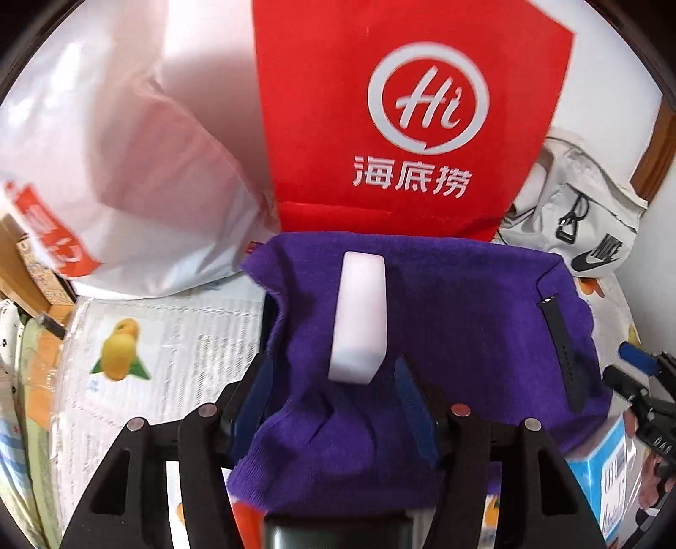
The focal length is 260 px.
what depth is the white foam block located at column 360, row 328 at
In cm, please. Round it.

15 centimeters

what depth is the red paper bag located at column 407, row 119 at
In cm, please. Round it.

14 centimeters

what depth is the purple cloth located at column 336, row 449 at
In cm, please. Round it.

15 centimeters

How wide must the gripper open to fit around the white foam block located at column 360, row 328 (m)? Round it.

0.03 meters

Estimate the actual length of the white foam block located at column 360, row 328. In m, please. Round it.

0.09 meters

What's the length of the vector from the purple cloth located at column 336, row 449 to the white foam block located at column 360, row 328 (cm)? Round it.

9 centimeters

